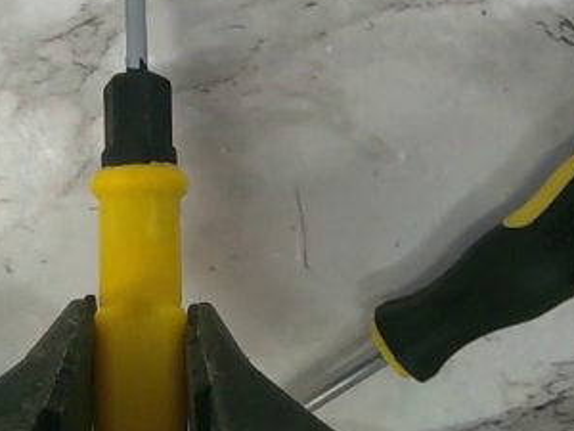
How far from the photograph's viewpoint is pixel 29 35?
0.16 m

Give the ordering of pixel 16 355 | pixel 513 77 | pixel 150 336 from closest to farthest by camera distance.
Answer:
pixel 150 336 < pixel 513 77 < pixel 16 355

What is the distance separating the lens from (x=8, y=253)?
6.84 inches

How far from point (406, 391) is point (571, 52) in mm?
79

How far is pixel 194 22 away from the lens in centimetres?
15.8

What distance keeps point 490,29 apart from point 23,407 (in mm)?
115

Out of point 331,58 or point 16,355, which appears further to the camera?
point 16,355

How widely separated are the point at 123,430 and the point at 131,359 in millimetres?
12

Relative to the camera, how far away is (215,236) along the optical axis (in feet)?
0.56

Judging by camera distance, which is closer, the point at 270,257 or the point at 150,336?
the point at 150,336

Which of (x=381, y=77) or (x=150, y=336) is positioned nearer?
(x=150, y=336)

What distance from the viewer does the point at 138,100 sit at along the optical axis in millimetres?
137

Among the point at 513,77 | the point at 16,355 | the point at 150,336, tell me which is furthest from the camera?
the point at 16,355

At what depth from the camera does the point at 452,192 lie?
0.16 metres

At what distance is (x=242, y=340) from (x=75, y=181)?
0.05m

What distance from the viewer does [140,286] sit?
129mm

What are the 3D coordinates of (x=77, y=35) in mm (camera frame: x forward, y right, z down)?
(161, -46, -40)

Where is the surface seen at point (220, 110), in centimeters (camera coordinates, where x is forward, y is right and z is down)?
(16.2, -1.5, -2.3)

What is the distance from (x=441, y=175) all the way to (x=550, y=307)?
34 millimetres

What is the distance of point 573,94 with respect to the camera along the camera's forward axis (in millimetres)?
157

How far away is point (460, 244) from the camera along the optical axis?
0.543ft

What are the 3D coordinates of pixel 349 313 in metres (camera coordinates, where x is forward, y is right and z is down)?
(0.171, 0.013, 0.022)
